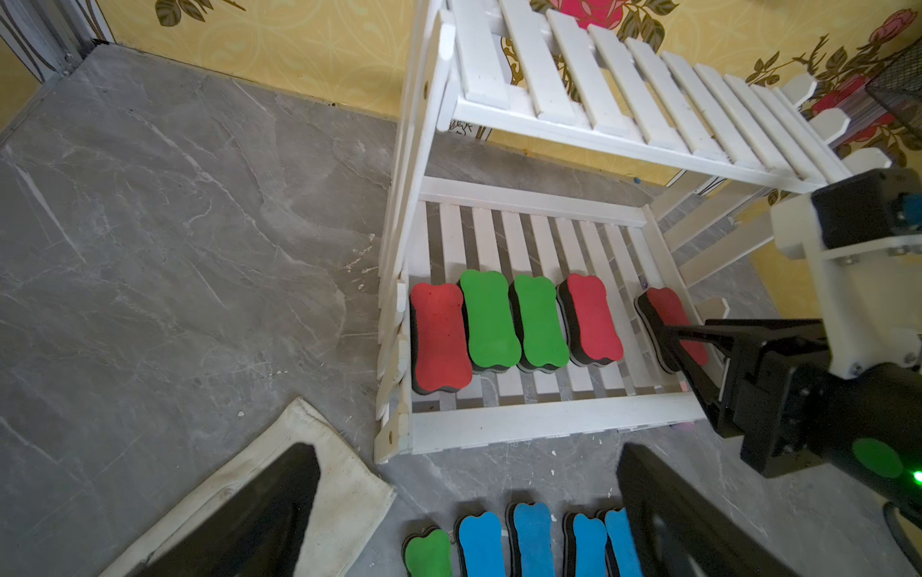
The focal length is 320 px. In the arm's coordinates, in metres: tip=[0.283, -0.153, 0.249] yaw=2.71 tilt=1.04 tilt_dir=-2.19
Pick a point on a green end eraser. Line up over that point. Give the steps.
Green end eraser: pixel (494, 347)
Spot straight below the gripper: (383, 478)
Offset right in the picture ≈ 0.052 m
Offset up in the picture ≈ 0.070 m
Picture right, in the arm's axes = (cos(yaw), sin(yaw)) = (cos(2.71), sin(2.71)) = (-0.908, 0.418)
Picture up, in the arm's axes = (-sin(yaw), cos(yaw)) = (-0.418, -0.908)
Move = offset right × picture right + offset up × picture up = 0.052 × (-0.908, 0.418) + 0.070 × (-0.418, -0.908) = (-0.076, -0.042) m
New position = tip + move = (0.283, -0.153) + (-0.076, -0.042) = (0.207, -0.195) m
Length of the move = √((-0.076)² + (-0.042)²) = 0.087 m
Lined up already (within 0.02 m)? 0.087 ≥ 0.02, so no
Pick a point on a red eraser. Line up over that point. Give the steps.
Red eraser: pixel (443, 369)
Spot straight below the gripper: (383, 478)
Offset right in the picture ≈ 0.016 m
Offset up in the picture ≈ 0.053 m
Picture right, in the arm's axes = (cos(yaw), sin(yaw)) = (cos(2.71), sin(2.71)) = (-0.908, 0.418)
Picture up, in the arm's axes = (-sin(yaw), cos(yaw)) = (-0.418, -0.908)
Move = offset right × picture right + offset up × picture up = 0.016 × (-0.908, 0.418) + 0.053 × (-0.418, -0.908) = (-0.037, -0.041) m
New position = tip + move = (0.283, -0.153) + (-0.037, -0.041) = (0.246, -0.194) m
Length of the move = √((-0.037)² + (-0.041)²) = 0.055 m
Lined up already (within 0.02 m)? 0.055 ≥ 0.02, so no
